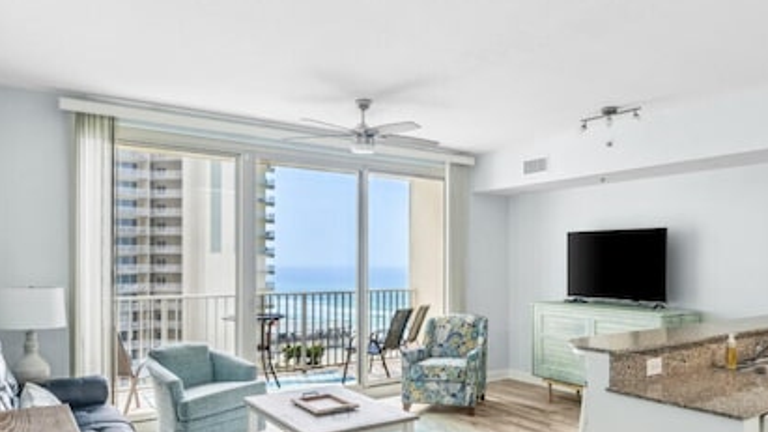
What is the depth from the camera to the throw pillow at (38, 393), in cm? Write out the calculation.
Opposite edges: (19, 404), (61, 400)
Physical size parallel to the image plane ≈ 23.0 cm
Size in the image = sqrt((61 - 19)^2 + (404 - 400)^2) = 42 px
Focal length ≈ 600 px
Distance = focal length * physical size / size in the image = 600 * 23.0 / 42 = 328.6 cm
